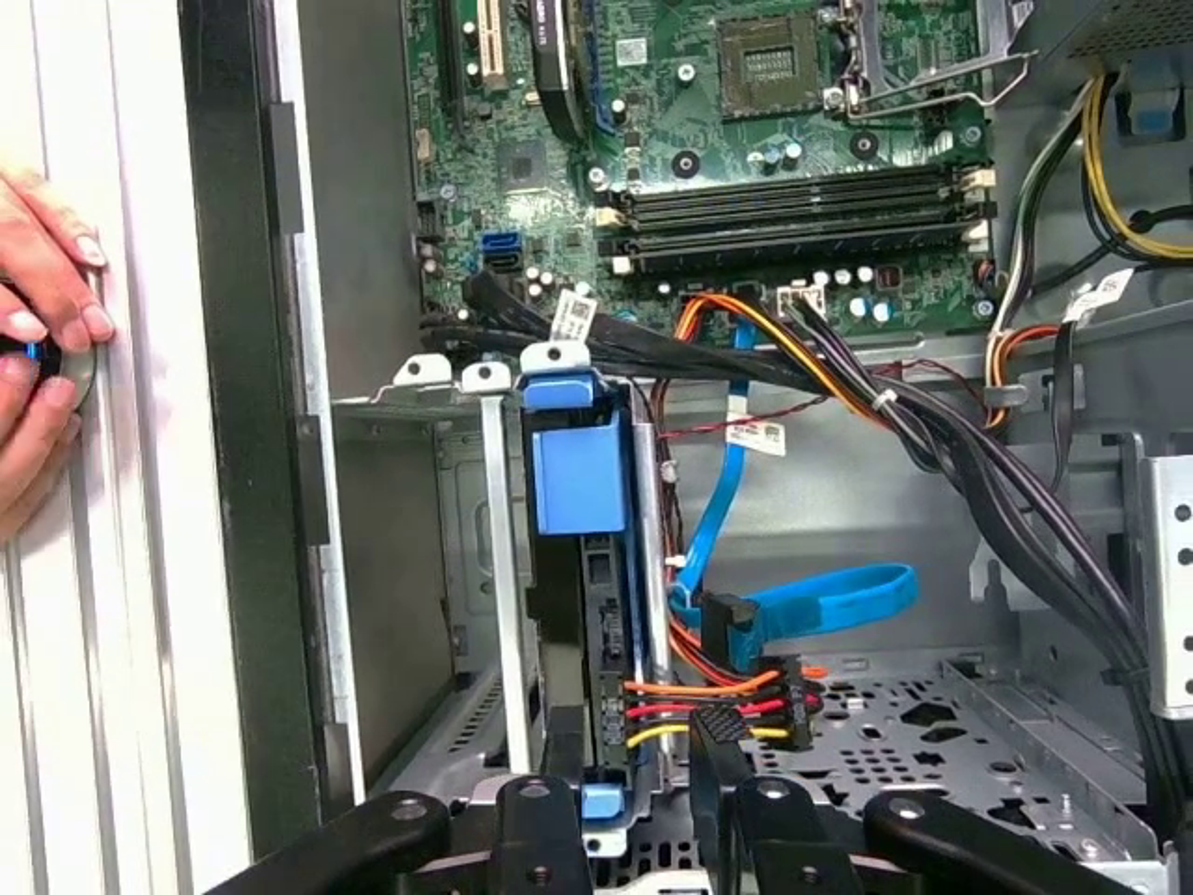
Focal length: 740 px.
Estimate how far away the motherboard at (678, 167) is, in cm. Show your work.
Physical span: about 24.0 cm
Endpoints: (416, 167), (987, 167)
Span in pixels = 987 - 416 = 571 px
Distance = focal length * physical span / span in pixels = 740 * 24.0 / 571 = 31.1 cm
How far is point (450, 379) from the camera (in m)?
0.187
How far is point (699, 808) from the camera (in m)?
0.133
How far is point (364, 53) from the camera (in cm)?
28.1
